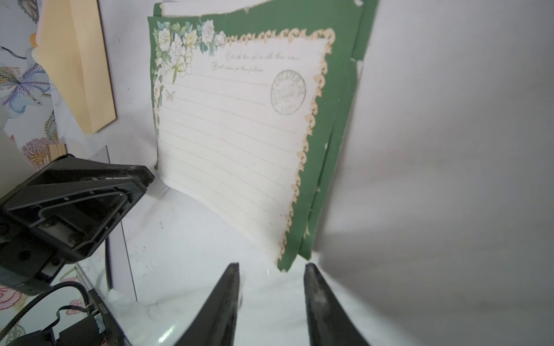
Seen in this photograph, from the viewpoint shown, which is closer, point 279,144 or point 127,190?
point 279,144

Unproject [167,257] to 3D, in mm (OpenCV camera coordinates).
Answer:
(-110, 92, 208)

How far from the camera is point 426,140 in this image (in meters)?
0.070

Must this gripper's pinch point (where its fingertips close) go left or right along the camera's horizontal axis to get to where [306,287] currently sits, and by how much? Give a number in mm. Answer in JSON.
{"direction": "right", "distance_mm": 18}

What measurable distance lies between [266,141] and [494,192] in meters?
0.092

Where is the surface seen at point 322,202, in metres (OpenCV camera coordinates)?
(0.026, 0.017, 0.097)

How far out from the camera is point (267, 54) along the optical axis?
10.3 centimetres

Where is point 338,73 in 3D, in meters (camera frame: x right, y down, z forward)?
(0.029, -0.037, 0.083)

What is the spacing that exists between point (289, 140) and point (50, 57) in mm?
417

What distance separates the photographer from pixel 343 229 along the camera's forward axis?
93 mm

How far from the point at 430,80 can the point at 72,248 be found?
0.793 ft

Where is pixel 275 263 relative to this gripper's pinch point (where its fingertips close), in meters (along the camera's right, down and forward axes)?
(0.002, 0.006, 0.026)

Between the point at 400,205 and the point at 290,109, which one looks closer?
the point at 400,205

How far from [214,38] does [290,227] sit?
0.120 m

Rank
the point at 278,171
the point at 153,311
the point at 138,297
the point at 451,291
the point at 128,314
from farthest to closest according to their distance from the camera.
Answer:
1. the point at 128,314
2. the point at 138,297
3. the point at 153,311
4. the point at 278,171
5. the point at 451,291

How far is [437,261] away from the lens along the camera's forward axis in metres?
0.074

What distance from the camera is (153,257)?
0.230 meters

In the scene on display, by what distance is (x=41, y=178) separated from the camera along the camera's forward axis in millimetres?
153

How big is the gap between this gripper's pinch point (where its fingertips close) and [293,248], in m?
0.021

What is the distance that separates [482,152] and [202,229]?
6.63 inches

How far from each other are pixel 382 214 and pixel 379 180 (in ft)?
0.047

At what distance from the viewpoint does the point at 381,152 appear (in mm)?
80

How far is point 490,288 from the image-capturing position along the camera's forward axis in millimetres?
66

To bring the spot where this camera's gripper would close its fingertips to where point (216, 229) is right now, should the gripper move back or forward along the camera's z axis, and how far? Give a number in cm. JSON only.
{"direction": "forward", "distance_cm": 5.6}

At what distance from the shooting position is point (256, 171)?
12.0 cm

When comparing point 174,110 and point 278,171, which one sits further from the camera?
point 174,110

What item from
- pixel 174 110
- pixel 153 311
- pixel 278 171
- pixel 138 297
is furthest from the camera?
pixel 138 297
